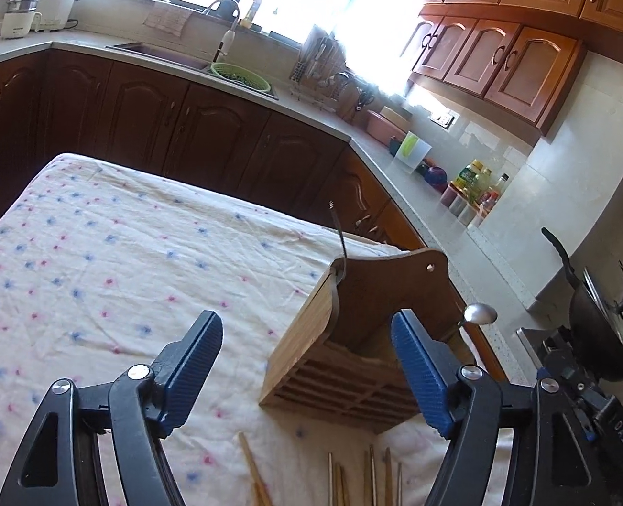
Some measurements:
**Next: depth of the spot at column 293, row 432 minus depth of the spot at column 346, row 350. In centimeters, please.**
The gap is 4.5cm.

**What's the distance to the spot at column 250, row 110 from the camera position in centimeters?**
The camera is 105.6cm from the spot at column 250, row 110.

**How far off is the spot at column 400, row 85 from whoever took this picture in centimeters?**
The spot at column 400, row 85 sits about 173.1cm away.

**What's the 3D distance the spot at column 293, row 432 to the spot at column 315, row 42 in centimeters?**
Around 156.9cm.

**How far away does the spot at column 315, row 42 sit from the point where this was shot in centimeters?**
The depth is 121.7cm.

